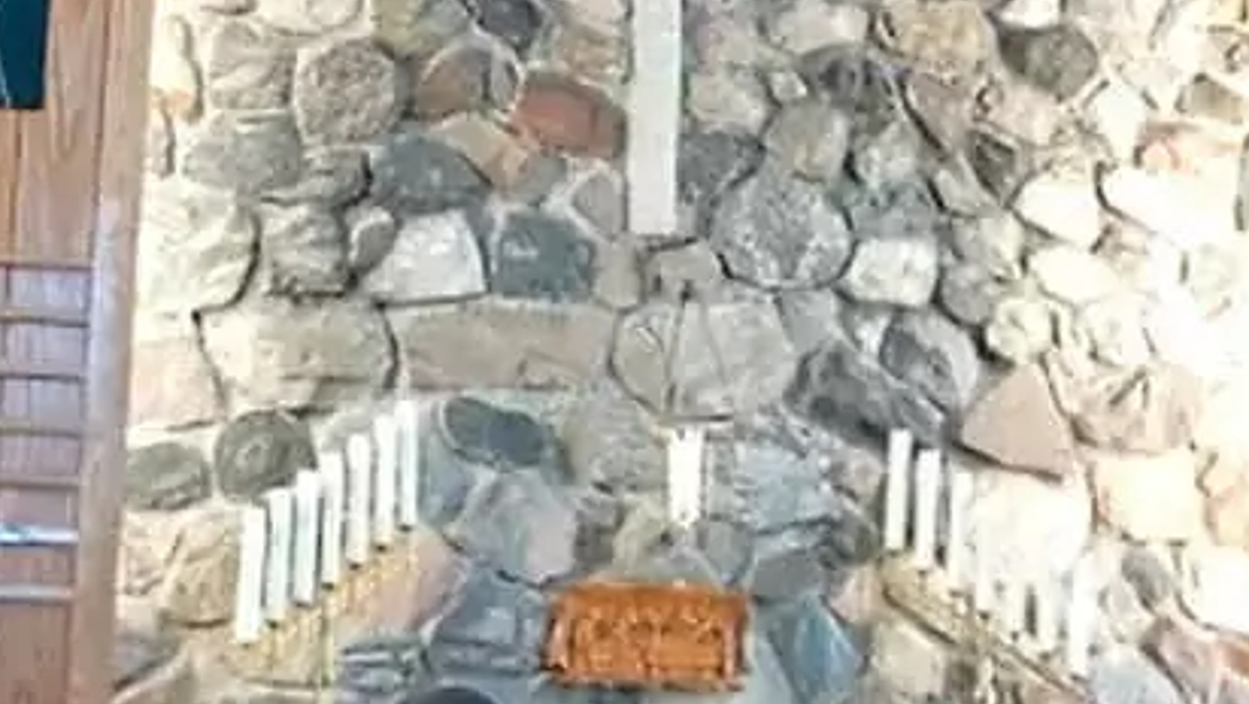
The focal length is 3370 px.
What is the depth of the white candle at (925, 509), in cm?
640.2
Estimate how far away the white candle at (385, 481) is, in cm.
601.2
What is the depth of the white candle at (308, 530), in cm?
591.4
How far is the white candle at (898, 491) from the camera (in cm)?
638.7
